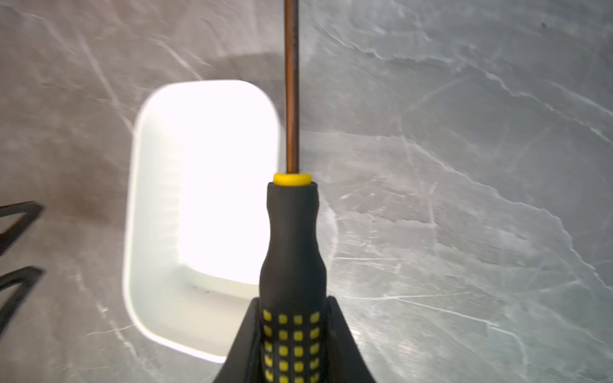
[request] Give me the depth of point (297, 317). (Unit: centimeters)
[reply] 6.7 cm
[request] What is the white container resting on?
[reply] The white container is on a grey surface with pale veins.
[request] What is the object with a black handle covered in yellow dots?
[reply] It looks like a screwdriver.
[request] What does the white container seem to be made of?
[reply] It seems to be made of smooth plastic.
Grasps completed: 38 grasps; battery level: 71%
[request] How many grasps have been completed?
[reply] 38 grasps
